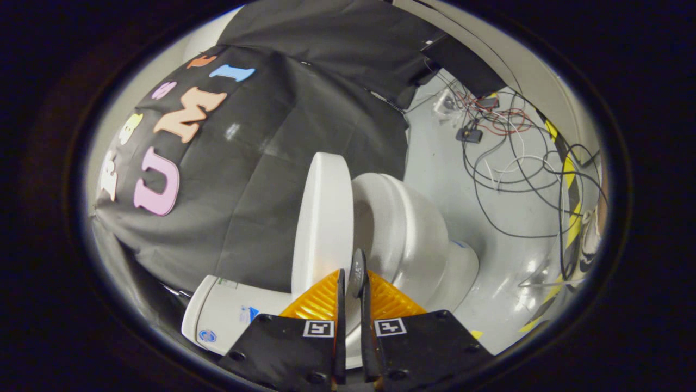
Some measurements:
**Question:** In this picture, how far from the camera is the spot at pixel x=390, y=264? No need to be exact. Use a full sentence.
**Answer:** From where the picture was taken, the spot at pixel x=390, y=264 is about 16 cm away.

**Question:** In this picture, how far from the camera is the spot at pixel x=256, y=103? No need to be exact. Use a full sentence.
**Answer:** From where the picture was taken, the spot at pixel x=256, y=103 is about 62 cm away.

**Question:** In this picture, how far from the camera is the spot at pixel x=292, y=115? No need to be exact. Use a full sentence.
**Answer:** From where the picture was taken, the spot at pixel x=292, y=115 is about 72 cm away.

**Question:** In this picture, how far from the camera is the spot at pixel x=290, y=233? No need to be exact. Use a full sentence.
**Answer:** From where the picture was taken, the spot at pixel x=290, y=233 is about 68 cm away.

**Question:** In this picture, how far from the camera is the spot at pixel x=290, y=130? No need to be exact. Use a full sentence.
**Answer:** From where the picture was taken, the spot at pixel x=290, y=130 is about 71 cm away.

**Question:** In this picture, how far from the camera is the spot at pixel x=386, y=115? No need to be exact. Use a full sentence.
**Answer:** From where the picture was taken, the spot at pixel x=386, y=115 is about 92 cm away.

